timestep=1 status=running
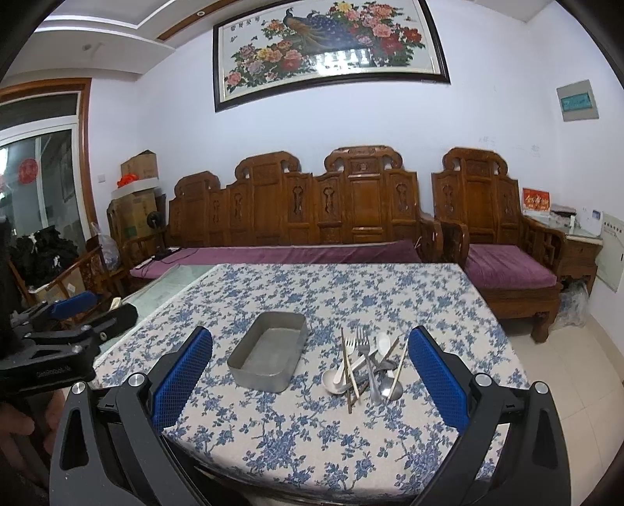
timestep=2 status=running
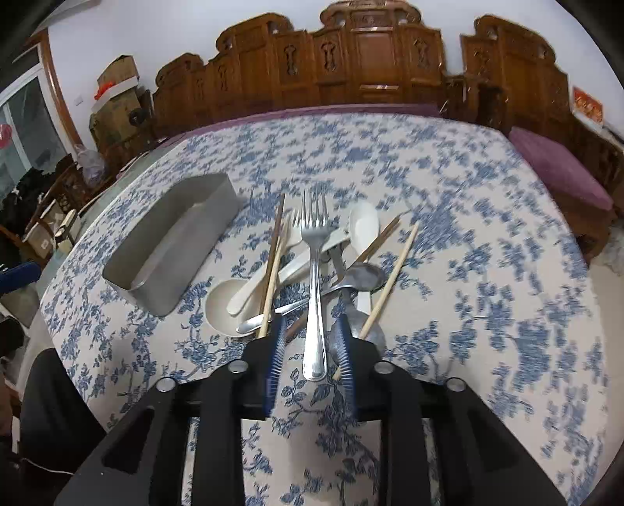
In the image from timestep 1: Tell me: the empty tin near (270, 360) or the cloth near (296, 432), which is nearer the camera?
The cloth, I think.

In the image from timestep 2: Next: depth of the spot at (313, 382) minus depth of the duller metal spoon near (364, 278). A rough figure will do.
Looks like -45 millimetres.

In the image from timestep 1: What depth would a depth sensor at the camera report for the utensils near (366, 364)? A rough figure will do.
Looks like 457 millimetres.

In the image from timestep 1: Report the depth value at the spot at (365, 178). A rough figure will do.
It's 1492 millimetres away.

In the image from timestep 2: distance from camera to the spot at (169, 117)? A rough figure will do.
Depth: 1426 millimetres.

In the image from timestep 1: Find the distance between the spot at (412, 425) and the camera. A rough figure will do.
Estimated at 303 millimetres.

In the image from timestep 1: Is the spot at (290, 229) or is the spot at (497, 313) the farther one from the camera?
The spot at (290, 229) is deeper.

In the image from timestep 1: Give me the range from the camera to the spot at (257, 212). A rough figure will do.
Roughly 1732 millimetres.

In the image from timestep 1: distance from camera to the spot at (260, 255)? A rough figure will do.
Approximately 1515 millimetres.

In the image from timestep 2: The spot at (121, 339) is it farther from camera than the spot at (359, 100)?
no

